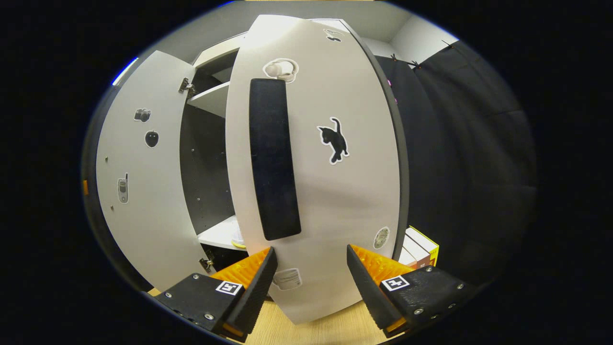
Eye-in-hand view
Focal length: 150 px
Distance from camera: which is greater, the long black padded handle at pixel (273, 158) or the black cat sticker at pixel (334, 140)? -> The farther one is the black cat sticker.
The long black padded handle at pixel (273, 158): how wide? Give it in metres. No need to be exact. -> roughly 0.04 m
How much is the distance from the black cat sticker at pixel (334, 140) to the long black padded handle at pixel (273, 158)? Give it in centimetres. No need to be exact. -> Estimated: 7 cm.
